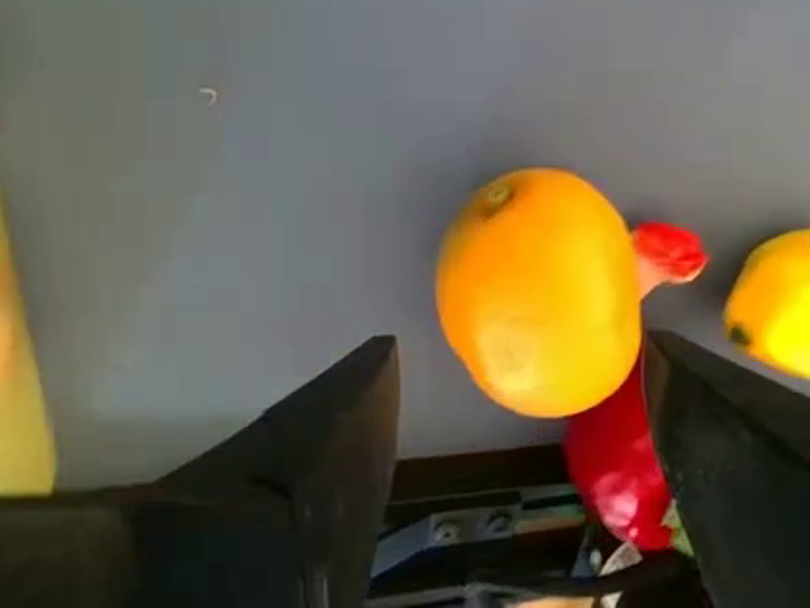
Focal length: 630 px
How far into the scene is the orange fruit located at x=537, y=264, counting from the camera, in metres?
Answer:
0.156
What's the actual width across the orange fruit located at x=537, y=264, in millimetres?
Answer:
53
